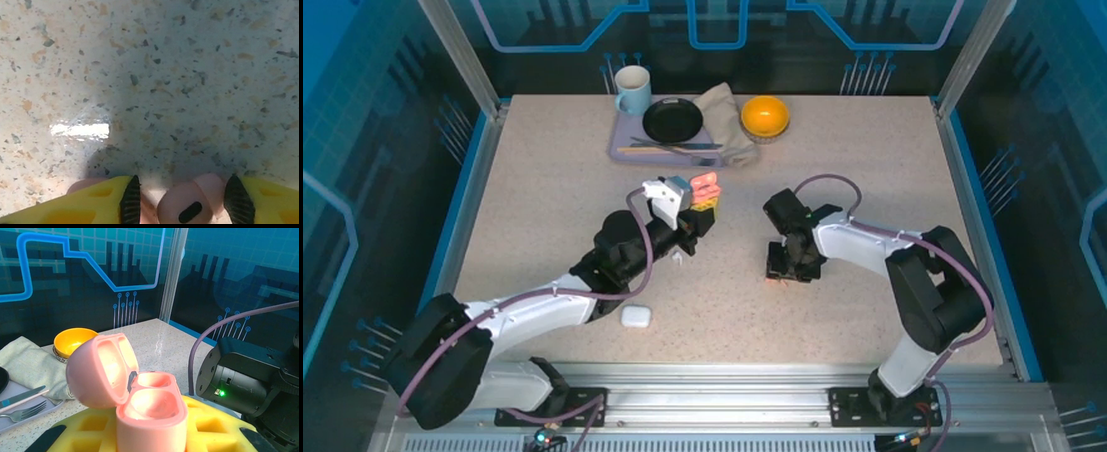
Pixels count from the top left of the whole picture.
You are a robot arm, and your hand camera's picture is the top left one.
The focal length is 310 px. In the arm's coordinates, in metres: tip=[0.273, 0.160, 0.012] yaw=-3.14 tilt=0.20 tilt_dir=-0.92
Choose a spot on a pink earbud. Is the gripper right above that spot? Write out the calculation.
Pink earbud: pixel (187, 209)
Going straight down, the gripper lands at: (185, 191)
Gap right in the image ≈ 0.002 m
Gap up in the image ≈ 0.000 m
Image right, in the arm's axes = (cos(yaw), sin(yaw)) = (cos(-3.14), sin(-3.14)) = (-1.000, -0.002)
Image up, in the arm's axes = (-sin(yaw), cos(yaw)) = (0.002, -1.000)
Move = gap right · image right + gap up · image up = 0.002 · (-1.000, -0.002) + 0.000 · (0.002, -1.000) = (-0.002, 0.000) m
Goal = tip + move = (0.273, 0.160) + (-0.002, 0.000) = (0.271, 0.160) m
Length of the move = √((-0.002)² + 0.000²) = 0.002 m
Lined up (within 0.02 m)? 0.002 < 0.02, so yes
